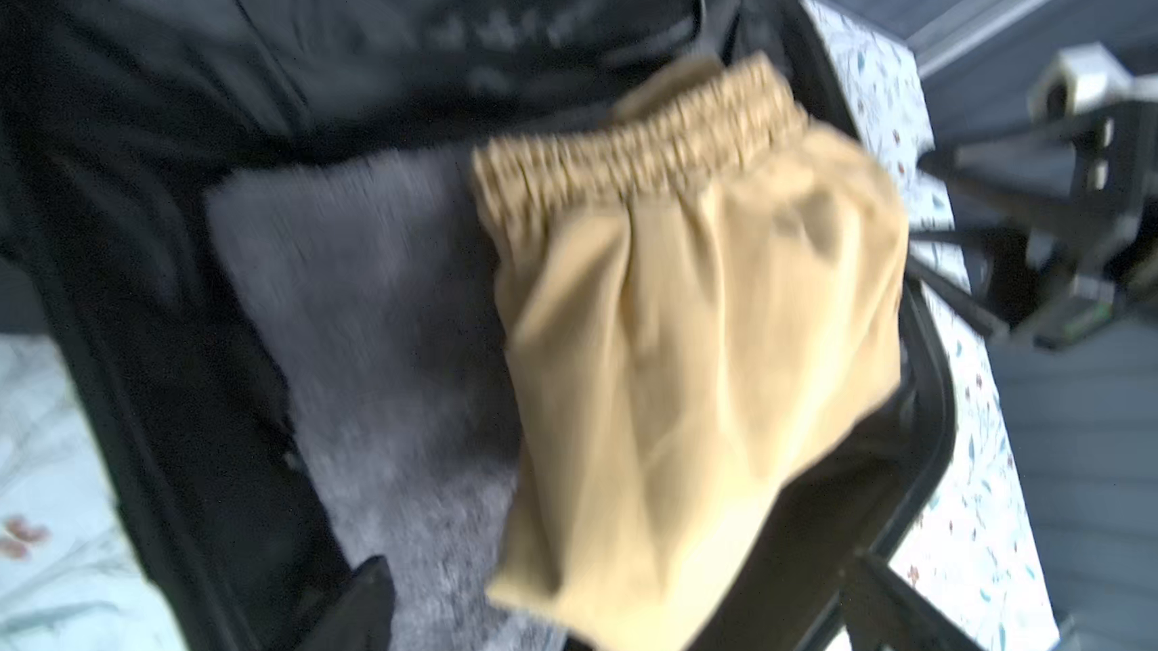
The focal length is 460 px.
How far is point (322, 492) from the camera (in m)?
0.15
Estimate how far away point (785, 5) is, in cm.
29.8
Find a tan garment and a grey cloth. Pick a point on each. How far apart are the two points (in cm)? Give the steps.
Tan garment: at (700, 235), depth ≈ 17.7 cm
Grey cloth: at (357, 252), depth ≈ 17.1 cm
Offset across the image ≈ 13.0 cm
Depth offset = 17.7 − 17.1 = 0.6 cm
Straight-line distance = √(offset across the image² + depth offset²) = √(13.0² + 0.6²) = 13.0 cm
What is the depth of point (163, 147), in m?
0.15
